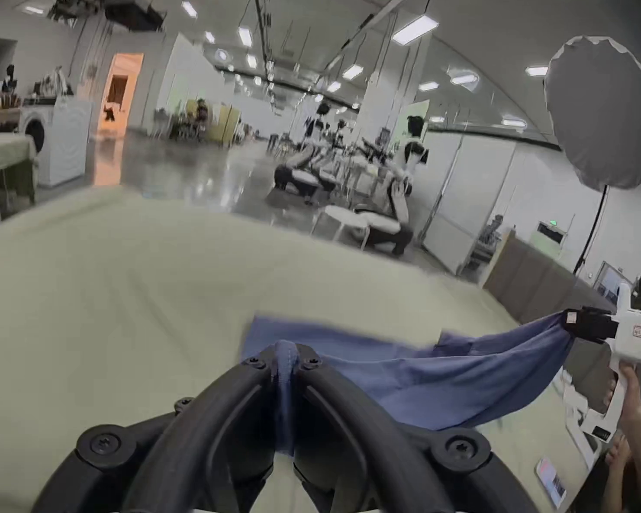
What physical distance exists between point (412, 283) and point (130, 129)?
25.198 ft

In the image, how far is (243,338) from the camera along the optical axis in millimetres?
390

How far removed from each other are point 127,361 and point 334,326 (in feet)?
1.300

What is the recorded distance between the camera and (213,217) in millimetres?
803

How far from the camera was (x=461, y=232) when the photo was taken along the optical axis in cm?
278.5

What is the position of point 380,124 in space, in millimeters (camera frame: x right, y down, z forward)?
(1590, -3261, 5484)

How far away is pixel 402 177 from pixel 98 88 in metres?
8.122

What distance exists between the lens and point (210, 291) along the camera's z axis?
46.5 centimetres

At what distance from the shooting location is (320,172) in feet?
16.386

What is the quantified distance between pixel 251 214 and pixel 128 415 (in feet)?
7.837

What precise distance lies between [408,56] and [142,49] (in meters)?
7.209

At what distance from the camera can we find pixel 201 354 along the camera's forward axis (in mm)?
326

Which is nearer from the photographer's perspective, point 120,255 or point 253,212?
point 120,255

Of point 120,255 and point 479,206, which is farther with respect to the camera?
point 479,206

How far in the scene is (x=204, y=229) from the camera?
0.695 m

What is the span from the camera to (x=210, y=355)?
1.089 ft

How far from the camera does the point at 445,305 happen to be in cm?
85.2

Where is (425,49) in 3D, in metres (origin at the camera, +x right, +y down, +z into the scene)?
(3.022, -5.331, 4.609)

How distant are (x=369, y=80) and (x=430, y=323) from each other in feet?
21.434

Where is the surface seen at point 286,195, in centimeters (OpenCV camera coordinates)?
(-51.1, -94.9, 368.7)

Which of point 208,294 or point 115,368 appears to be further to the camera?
point 208,294

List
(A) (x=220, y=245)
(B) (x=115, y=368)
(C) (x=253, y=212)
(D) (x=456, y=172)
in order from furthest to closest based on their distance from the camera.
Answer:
(D) (x=456, y=172) → (C) (x=253, y=212) → (A) (x=220, y=245) → (B) (x=115, y=368)

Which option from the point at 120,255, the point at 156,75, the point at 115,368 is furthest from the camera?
the point at 156,75
